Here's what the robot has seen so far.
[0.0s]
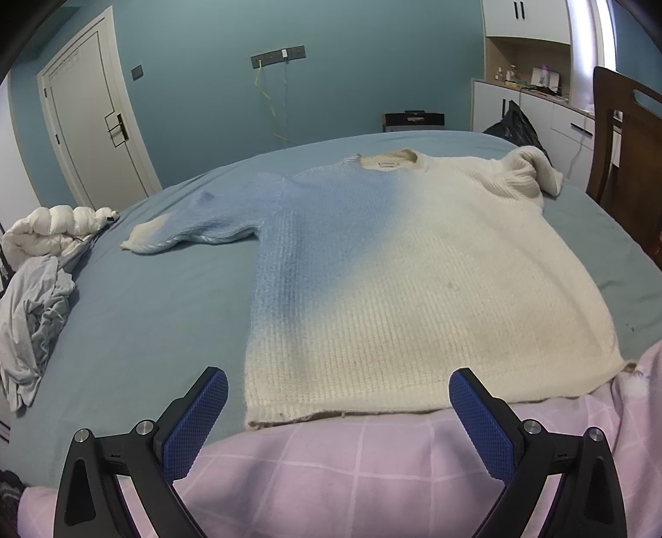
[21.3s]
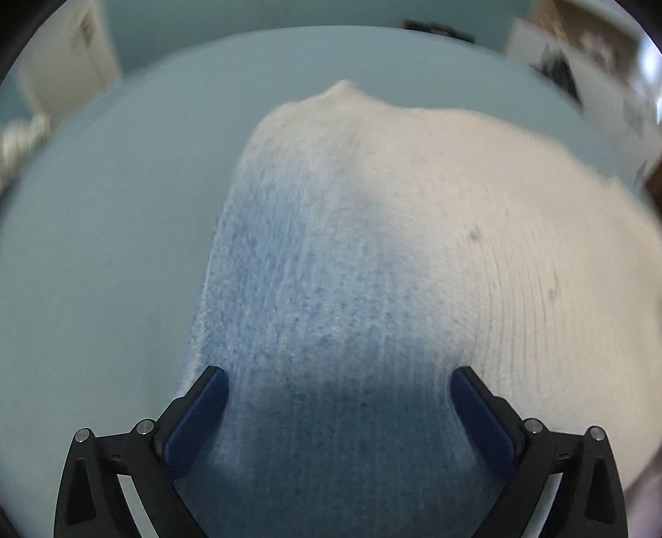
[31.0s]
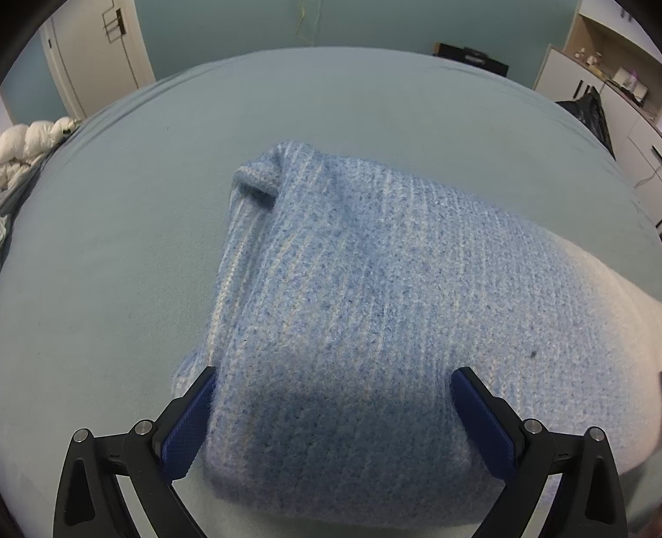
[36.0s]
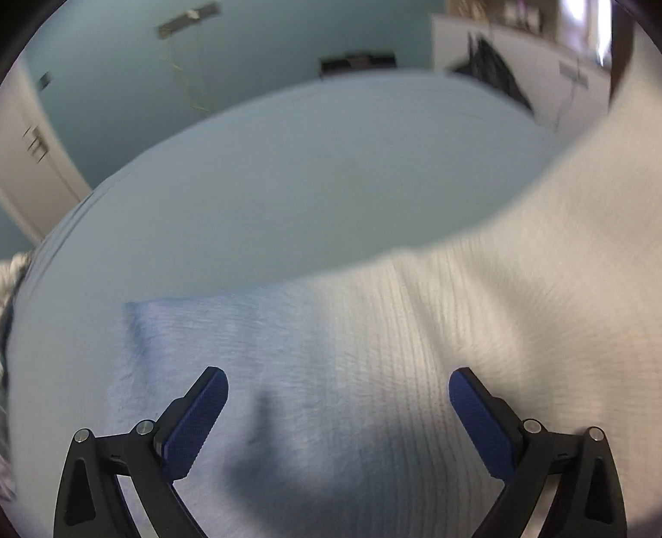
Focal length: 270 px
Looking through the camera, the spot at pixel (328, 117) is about 38.0 cm away.
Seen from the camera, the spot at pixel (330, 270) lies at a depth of 21.2 cm.
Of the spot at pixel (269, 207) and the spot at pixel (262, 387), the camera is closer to the spot at pixel (262, 387).
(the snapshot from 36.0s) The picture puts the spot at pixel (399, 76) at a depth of 52.6 cm.
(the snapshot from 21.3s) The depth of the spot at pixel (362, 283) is 12.3 cm.
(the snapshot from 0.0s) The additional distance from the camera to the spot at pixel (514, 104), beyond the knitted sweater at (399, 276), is 71.3 cm.
